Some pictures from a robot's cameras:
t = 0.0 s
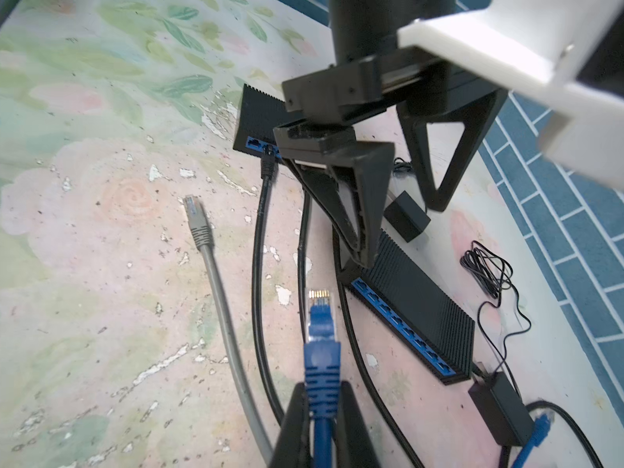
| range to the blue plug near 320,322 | 3.8 inches |
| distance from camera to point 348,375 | 8.3 inches |
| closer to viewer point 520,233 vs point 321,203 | point 321,203 |
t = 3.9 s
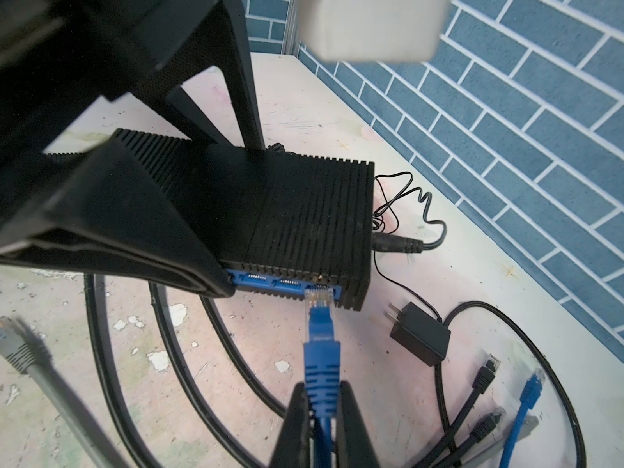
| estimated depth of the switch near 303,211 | 4.7 inches |
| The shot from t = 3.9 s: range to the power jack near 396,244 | 4.9 inches |
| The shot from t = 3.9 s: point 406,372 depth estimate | 9.9 inches |
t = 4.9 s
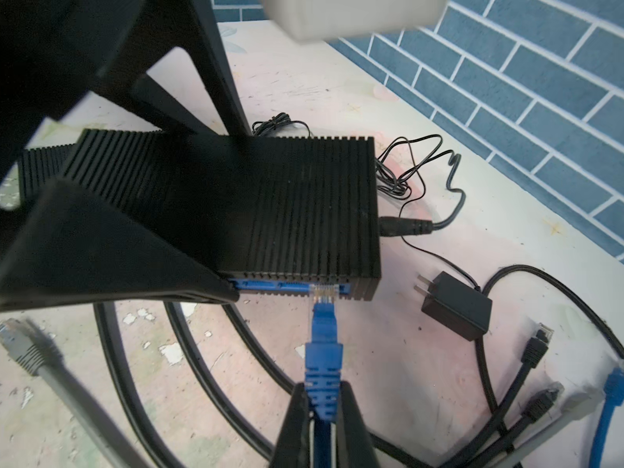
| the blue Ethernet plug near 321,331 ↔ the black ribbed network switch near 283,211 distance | 1.8 inches |
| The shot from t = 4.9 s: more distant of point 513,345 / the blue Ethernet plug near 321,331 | point 513,345 |
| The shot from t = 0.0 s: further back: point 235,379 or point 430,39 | point 235,379 |
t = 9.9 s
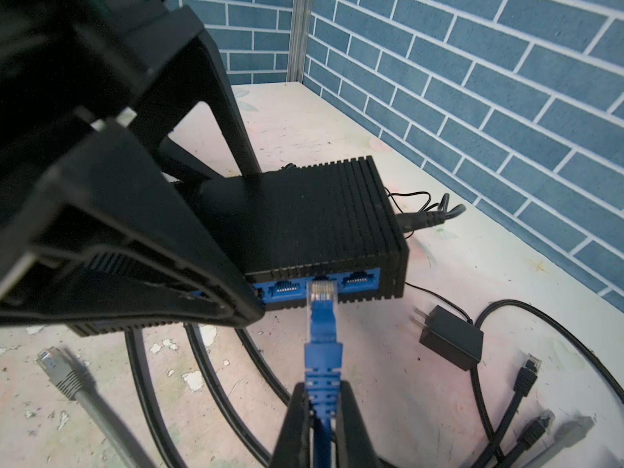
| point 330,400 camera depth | 3.3 inches |
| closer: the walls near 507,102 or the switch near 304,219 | the switch |
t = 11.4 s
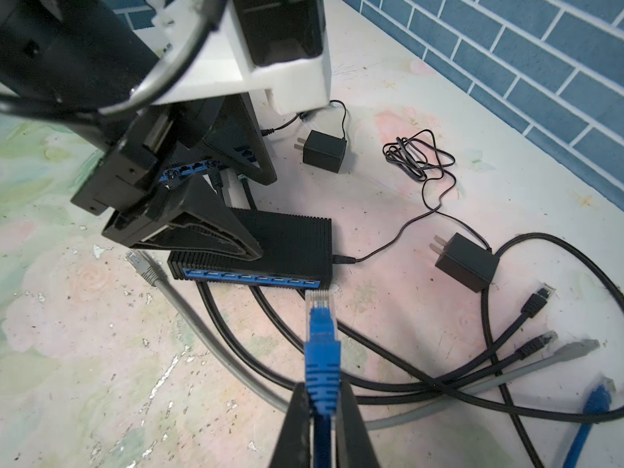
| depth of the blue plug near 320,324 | 3.8 inches |
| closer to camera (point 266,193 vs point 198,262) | point 198,262 |
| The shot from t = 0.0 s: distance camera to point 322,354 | 3.5 inches |
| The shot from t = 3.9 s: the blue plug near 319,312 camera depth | 3.9 inches |
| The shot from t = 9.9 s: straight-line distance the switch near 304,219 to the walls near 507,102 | 18.3 inches |
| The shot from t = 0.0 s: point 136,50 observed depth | 11.2 inches |
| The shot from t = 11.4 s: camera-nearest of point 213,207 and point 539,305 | point 213,207 |
